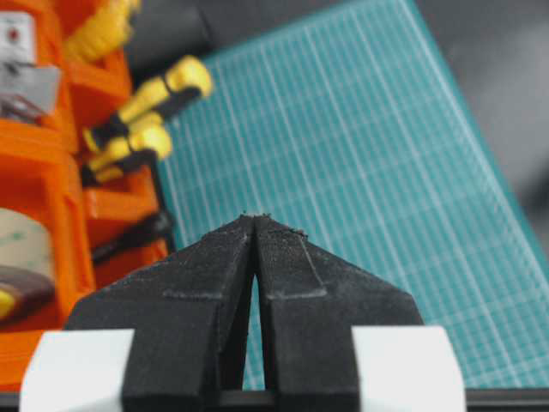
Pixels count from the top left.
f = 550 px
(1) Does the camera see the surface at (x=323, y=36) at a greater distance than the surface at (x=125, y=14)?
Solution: Yep.
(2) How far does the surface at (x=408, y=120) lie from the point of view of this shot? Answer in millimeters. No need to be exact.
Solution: 500
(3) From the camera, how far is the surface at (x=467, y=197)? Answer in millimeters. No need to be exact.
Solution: 462
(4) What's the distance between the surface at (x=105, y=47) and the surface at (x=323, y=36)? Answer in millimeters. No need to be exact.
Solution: 239
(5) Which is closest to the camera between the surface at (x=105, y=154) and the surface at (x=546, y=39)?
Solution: surface at (x=105, y=154)
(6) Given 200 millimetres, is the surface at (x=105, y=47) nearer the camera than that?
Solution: Nope.
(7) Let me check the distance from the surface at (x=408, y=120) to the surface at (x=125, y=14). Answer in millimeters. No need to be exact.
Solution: 262
